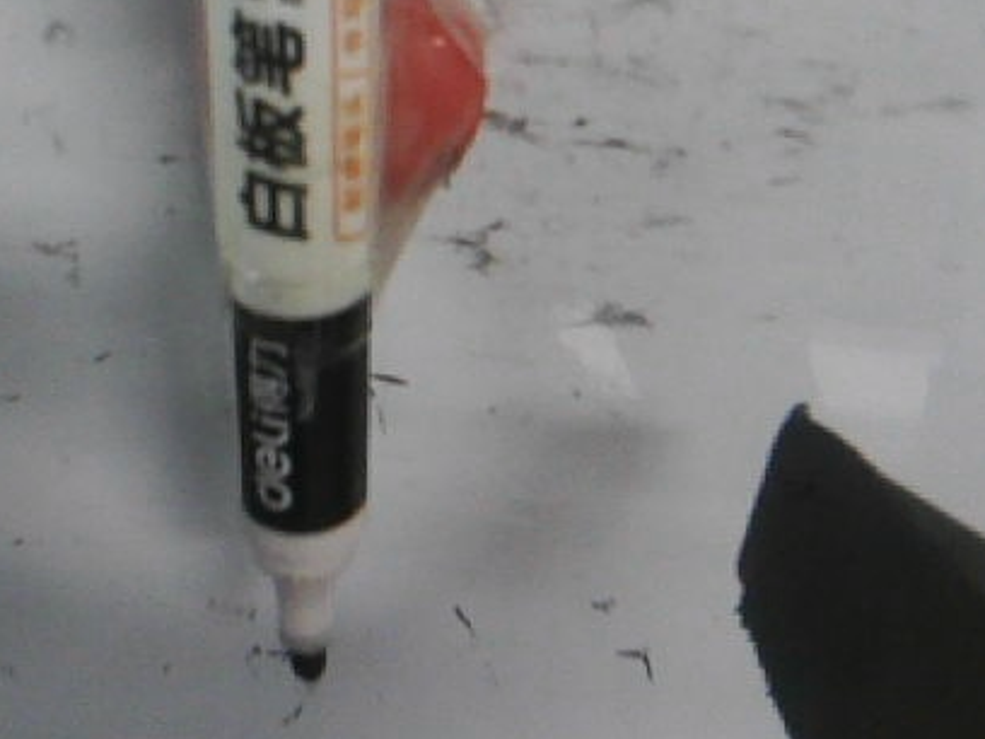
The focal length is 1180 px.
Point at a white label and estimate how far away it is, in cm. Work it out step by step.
Pixel: (290, 15)
Endpoints: (210, 106), (377, 103)
Size in the image = √((377 − 210)² + (106 − 103)²) = 167 px
Real size ≈ 1.5 cm
Distance = focal length × real size / size in the image = 1180 × 1.5 / 167 = 10.6 cm
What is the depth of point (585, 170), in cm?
13.3
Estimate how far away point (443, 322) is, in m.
0.145
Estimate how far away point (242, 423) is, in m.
0.123
